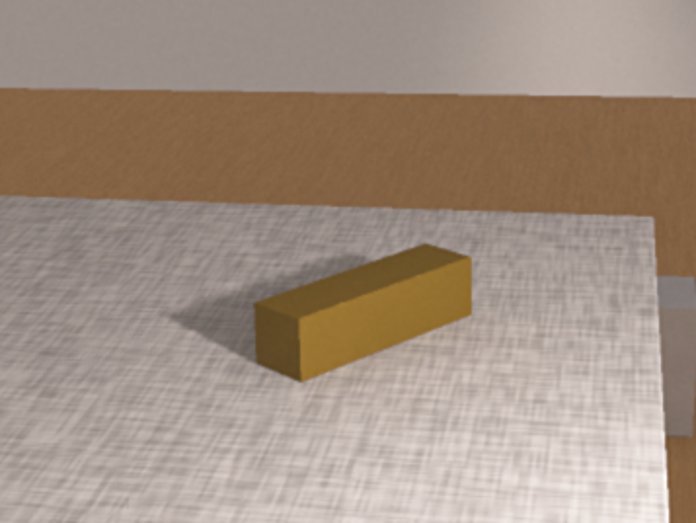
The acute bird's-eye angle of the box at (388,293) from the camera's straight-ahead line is 46°.
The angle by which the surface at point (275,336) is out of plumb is 0°.
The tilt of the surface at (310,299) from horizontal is 0°.
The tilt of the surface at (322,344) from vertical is 0°.
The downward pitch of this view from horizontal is 20°.
